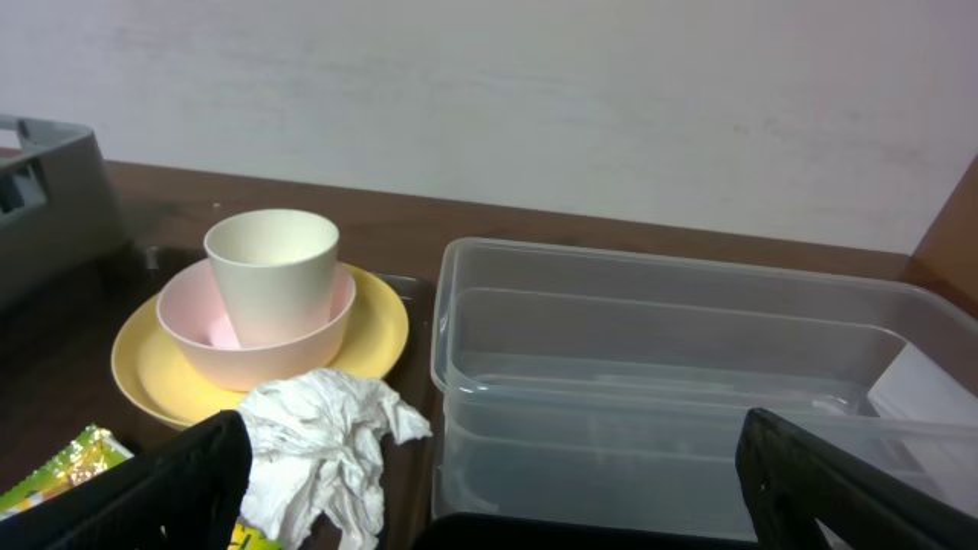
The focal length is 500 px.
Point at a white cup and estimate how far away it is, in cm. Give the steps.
Location: (269, 246)
Endpoints: (263, 211), (302, 335)
Size in pixels = √((302 − 263)² + (335 − 211)²) = 130 px
Physical size ≈ 8.6 cm
Depth = focal length × physical size ÷ size in pixels = 500 × 8.6 ÷ 130 = 33.1 cm
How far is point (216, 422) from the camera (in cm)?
8.8
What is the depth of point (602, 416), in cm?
20.5
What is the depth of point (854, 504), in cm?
6.5
